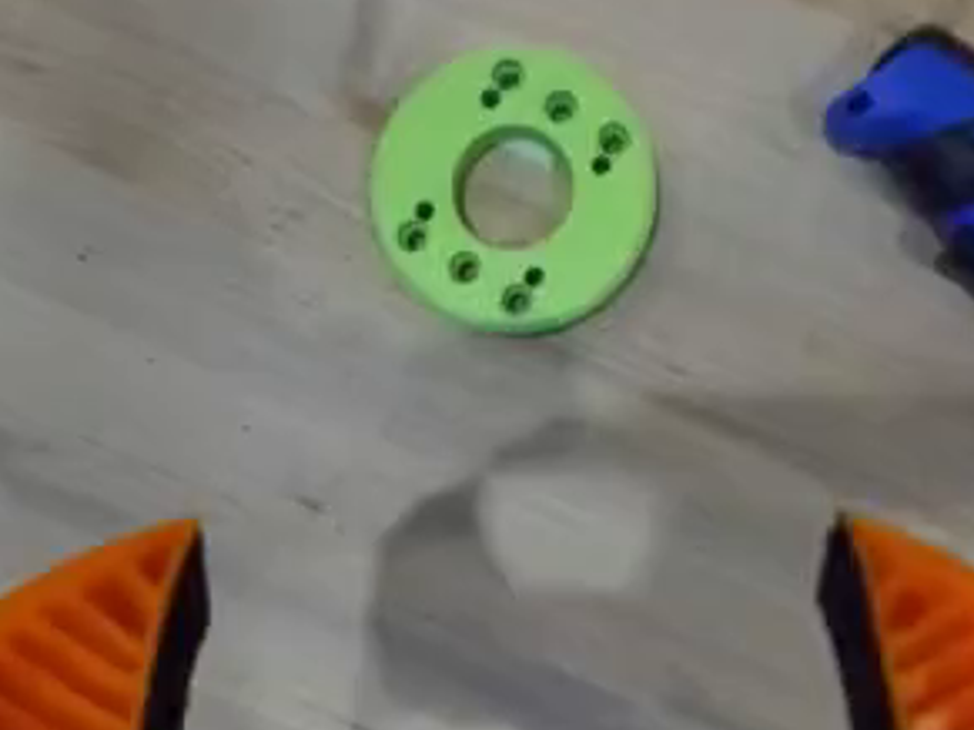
What's the actual width across the green disc?
8.7 cm.
In this picture, how far from the camera is the green disc?
38.2 cm.
